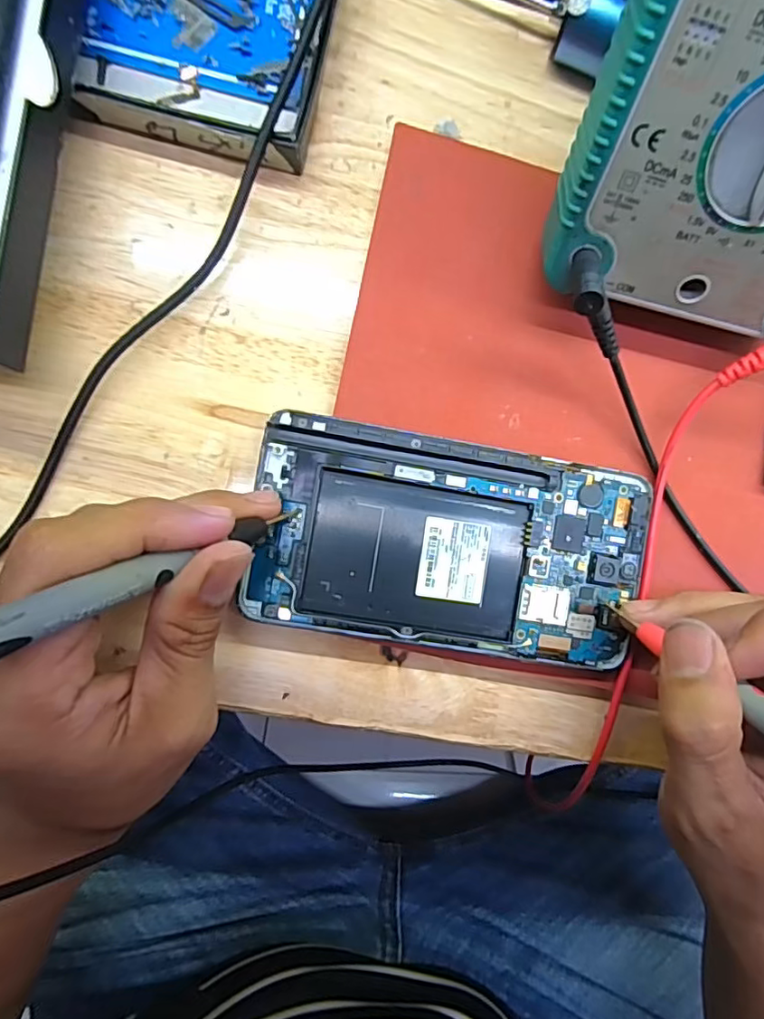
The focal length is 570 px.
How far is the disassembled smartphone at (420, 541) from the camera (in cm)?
21.7
